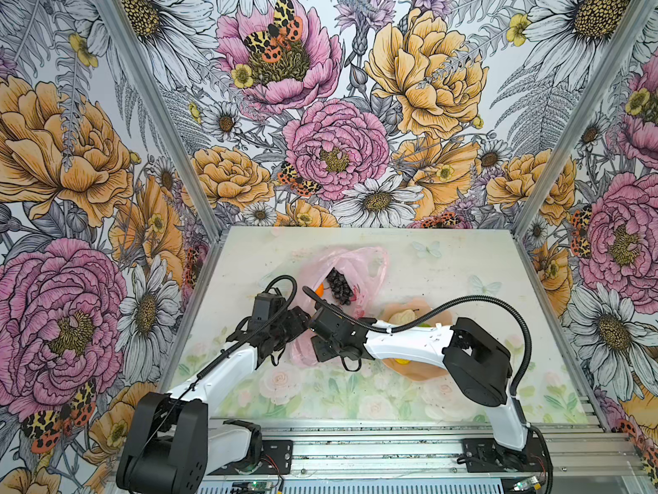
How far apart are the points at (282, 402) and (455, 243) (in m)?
0.817
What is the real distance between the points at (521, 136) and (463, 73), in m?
0.287
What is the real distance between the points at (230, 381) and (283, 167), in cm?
73.2
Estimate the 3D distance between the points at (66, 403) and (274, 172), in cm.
79.0
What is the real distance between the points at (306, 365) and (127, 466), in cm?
48.0
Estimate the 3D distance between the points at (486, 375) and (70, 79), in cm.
95.4
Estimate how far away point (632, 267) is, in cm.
77.8
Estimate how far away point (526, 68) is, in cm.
84.4
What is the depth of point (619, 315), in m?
0.813
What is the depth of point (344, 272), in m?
1.009
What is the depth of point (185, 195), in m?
1.074
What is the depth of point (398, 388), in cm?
86.2
